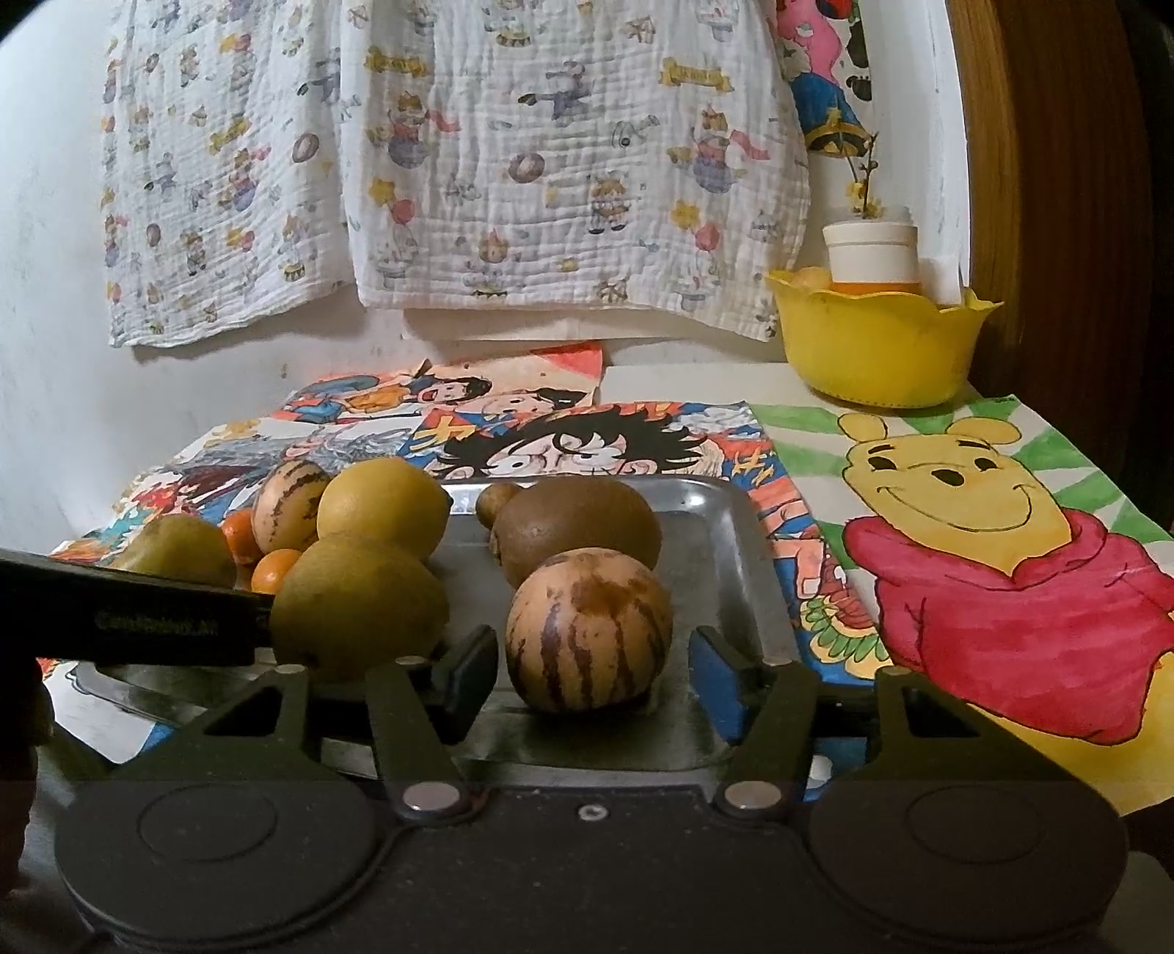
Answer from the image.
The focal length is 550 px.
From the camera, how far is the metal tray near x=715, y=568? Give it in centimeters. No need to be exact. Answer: 23
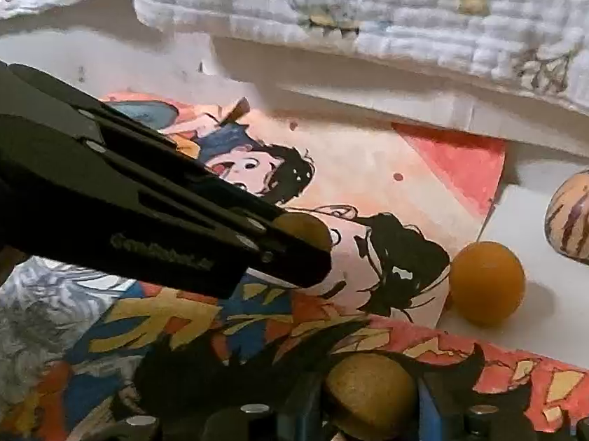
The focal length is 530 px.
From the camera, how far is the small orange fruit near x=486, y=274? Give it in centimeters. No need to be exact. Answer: 21
